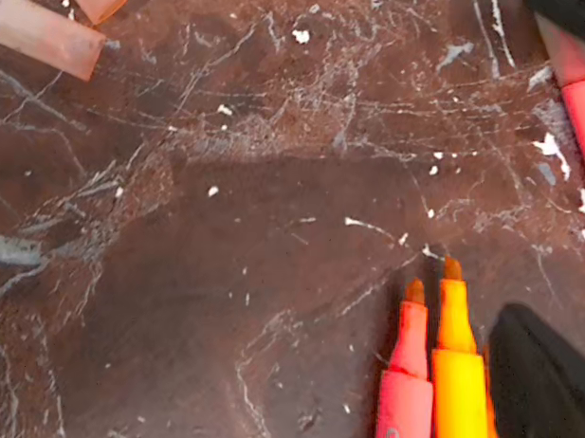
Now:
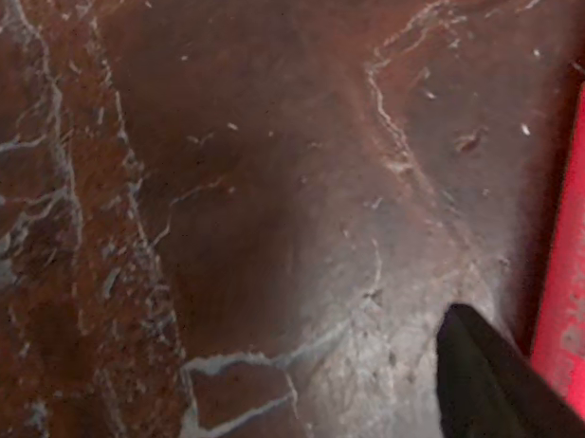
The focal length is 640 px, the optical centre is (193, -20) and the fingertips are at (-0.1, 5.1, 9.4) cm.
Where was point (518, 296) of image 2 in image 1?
out of view
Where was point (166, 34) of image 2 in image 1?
[95, 347]
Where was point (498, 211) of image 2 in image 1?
out of view
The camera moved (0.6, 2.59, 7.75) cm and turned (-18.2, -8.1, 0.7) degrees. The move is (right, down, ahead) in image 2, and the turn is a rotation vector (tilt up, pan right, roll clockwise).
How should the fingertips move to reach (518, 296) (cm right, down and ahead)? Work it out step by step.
Same point in image 1: out of view, so can't triangulate
Depth ≈ 13.3 cm
Right of the camera ≈ 6.8 cm
Down from the camera ≈ 6.2 cm
Offset = (right, down, depth) − fingertips = (6.8, 6.2, 13.3) − (-0.1, 5.1, 9.4) = (6.9, 1.1, 3.9) cm
If I closed now, would that point be between the fingertips? no
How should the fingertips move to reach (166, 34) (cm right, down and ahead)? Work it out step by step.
Same point in image 1: (95, 347)
Lens distortion: small, but non-square pixels can throw off triangulation
Depth ≈ 12.9 cm
Right of the camera = (x − centre x) × depth ÷ focal length = (166 − 193) × 12.9 ÷ 640 = -0.5 cm
Down from the camera = (y − centre y) × depth ÷ focal length = (34 − (-20)) × 12.9 ÷ 640 = 1.1 cm
Offset = (right, down, depth) − fingertips = (-0.5, 1.1, 12.9) − (-0.1, 5.1, 9.4) = (-0.4, -4.0, 3.5) cm
If I closed now, would that point be between the fingertips? no
